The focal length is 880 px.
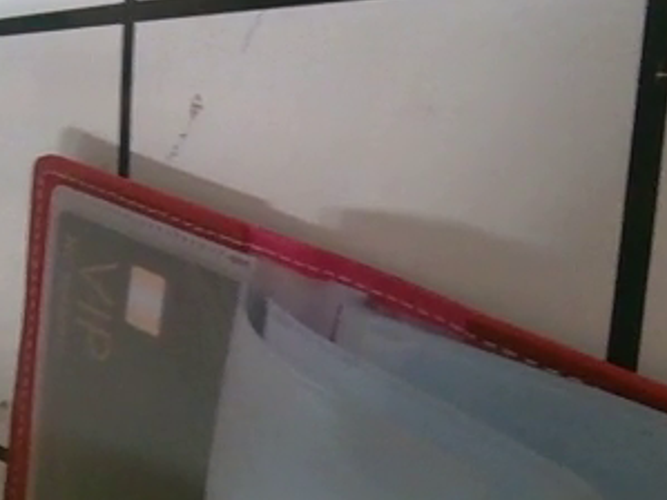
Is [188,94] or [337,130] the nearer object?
[337,130]

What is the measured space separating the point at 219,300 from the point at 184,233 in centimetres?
1.5

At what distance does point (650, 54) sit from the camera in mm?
106

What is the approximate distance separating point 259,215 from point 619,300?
61 mm

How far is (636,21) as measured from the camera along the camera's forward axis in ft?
0.35

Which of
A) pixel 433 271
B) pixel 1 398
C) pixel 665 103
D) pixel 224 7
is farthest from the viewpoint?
pixel 1 398

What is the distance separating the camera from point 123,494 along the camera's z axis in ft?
0.53

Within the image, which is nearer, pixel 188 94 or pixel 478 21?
pixel 478 21

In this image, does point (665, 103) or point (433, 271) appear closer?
point (665, 103)

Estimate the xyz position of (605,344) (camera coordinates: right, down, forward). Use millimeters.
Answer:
(33, 12, 111)

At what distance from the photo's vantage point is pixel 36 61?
18.8 cm

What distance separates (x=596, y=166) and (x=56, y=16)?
12.2 centimetres

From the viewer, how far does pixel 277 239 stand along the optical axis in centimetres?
14.0

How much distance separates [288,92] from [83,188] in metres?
0.05

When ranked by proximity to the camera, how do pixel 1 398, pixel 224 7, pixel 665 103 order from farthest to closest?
pixel 1 398 > pixel 224 7 > pixel 665 103

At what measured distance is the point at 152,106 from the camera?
164mm

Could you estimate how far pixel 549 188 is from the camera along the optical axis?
115mm

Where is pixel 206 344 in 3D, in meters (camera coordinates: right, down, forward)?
(-0.021, 0.016, 0.145)

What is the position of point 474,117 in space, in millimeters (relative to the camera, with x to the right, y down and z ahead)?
(19, -18, 121)

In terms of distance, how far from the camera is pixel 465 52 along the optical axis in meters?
0.12

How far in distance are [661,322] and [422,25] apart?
5.1cm

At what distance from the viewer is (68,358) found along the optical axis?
0.17m

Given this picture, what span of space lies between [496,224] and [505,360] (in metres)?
0.02
